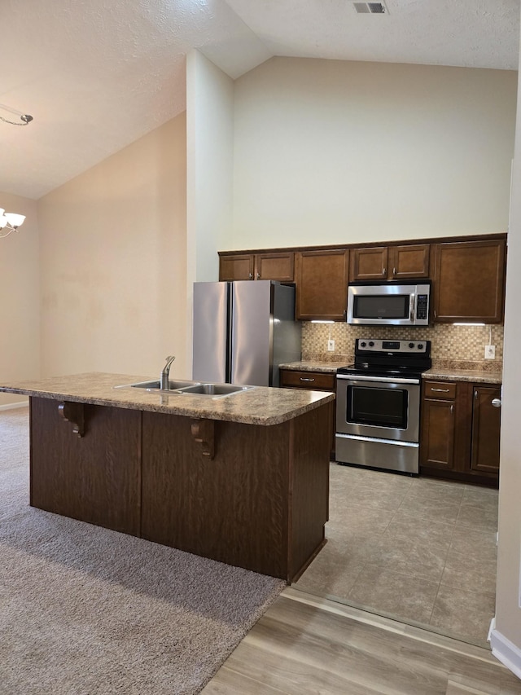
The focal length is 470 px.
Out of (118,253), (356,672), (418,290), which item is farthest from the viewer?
(118,253)

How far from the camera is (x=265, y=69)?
17.7 feet

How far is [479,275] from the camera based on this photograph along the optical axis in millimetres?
4082

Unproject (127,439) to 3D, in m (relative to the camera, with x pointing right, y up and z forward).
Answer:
(-0.83, -0.57, 2.92)

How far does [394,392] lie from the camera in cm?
417

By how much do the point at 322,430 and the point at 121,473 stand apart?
1292mm

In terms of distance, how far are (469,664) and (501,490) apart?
2.29ft

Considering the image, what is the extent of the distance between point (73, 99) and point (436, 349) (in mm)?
4590

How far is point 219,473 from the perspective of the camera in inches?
103

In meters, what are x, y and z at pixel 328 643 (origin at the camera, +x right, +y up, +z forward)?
(0.29, -1.25, 1.98)

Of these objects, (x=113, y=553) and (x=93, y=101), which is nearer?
(x=113, y=553)

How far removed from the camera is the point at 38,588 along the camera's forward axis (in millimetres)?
2344

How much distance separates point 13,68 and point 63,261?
292 cm

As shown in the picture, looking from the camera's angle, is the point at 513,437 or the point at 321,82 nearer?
the point at 513,437

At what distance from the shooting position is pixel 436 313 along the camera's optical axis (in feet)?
14.0

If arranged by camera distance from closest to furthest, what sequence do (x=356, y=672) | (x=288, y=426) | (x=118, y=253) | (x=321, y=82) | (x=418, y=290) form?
1. (x=356, y=672)
2. (x=288, y=426)
3. (x=418, y=290)
4. (x=321, y=82)
5. (x=118, y=253)

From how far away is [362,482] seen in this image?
4.03 meters

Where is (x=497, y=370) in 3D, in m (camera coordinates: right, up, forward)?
(2.16, -0.21, 4.27)

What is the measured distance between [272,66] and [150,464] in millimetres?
4715

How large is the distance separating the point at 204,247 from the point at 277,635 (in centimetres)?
390

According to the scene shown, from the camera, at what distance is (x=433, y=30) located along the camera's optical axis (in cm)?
382

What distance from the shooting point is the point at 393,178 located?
4.78m
